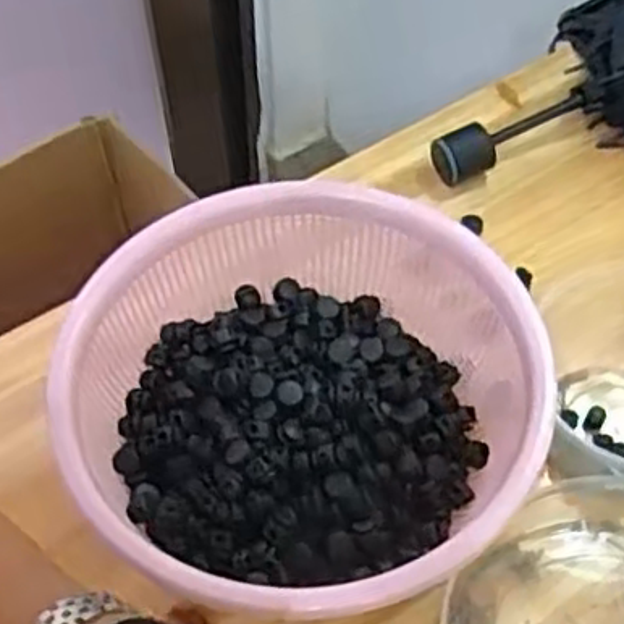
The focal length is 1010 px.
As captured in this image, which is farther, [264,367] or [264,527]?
[264,367]

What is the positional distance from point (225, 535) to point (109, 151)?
33.19 inches

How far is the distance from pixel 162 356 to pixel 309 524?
0.159 metres

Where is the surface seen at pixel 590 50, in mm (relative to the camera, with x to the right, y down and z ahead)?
(222, -206, 825)

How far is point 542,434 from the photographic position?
54.6 cm

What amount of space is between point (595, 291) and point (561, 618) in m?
0.250

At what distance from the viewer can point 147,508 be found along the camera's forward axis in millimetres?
585

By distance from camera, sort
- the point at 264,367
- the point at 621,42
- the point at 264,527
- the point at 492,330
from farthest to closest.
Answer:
the point at 621,42 → the point at 492,330 → the point at 264,367 → the point at 264,527

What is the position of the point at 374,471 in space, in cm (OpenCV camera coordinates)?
(3.7, 9.5, 59.2)

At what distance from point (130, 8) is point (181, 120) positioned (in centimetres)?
100.5

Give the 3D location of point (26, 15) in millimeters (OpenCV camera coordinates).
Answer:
(-312, -322, 1131)

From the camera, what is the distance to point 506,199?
0.775m

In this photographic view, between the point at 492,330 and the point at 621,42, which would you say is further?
the point at 621,42

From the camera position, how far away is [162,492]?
59.4 centimetres

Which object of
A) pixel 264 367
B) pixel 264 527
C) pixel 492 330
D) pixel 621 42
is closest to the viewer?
pixel 264 527

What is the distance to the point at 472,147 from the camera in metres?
0.778

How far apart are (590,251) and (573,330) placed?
0.075 metres

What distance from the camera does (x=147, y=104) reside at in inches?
51.77

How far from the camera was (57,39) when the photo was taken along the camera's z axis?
3.877 ft

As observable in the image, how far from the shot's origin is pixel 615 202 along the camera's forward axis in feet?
2.545

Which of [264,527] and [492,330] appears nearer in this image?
[264,527]

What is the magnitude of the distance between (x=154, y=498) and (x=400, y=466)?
14.9cm

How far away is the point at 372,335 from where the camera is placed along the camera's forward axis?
0.671 metres
